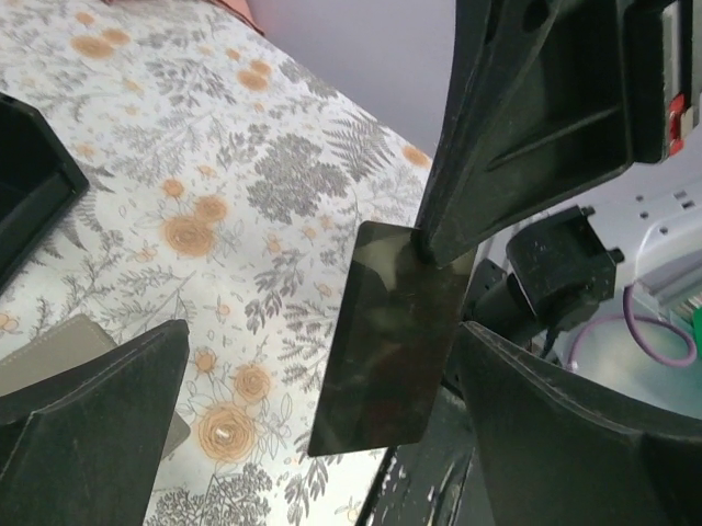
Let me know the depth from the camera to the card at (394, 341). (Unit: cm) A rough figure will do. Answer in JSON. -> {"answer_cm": 17}
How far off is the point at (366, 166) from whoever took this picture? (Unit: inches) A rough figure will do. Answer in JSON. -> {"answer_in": 23}
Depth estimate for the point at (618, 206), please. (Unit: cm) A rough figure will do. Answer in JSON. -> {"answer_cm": 39}
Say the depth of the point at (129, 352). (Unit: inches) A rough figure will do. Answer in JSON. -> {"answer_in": 4}
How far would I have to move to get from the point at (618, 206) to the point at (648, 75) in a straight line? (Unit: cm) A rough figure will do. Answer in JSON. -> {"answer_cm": 27}
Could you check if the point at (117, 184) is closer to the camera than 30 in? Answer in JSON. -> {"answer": true}
